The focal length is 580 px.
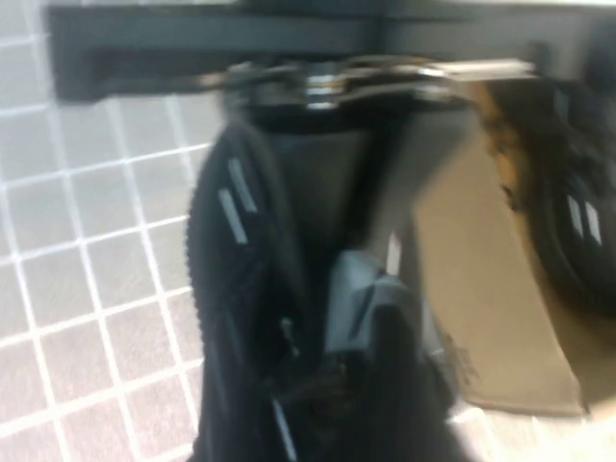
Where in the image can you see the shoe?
(240, 288)

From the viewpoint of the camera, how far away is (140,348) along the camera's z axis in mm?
375

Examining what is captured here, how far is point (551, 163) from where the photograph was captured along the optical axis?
1.407 feet

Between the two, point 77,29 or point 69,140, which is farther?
point 69,140

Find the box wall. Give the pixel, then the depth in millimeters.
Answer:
(481,288), 358 millimeters

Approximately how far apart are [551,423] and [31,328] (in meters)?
0.370

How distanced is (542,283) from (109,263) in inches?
12.72

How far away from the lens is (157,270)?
0.388 m

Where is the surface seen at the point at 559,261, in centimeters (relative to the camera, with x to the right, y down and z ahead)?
(19.8, 1.8, 44.5)

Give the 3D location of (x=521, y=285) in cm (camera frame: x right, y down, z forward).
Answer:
(12.2, 2.6, 32.0)

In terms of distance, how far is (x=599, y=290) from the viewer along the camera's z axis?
1.401 ft

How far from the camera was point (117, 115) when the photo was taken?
40.5 cm

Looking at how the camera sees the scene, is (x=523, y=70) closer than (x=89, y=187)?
Yes

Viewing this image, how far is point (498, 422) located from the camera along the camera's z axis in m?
0.424

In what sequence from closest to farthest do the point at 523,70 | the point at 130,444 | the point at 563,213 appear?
the point at 523,70, the point at 130,444, the point at 563,213

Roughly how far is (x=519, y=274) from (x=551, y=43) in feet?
0.609

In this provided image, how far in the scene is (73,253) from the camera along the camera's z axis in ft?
1.240

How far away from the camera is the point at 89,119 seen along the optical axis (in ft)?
1.310

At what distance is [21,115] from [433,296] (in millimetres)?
310
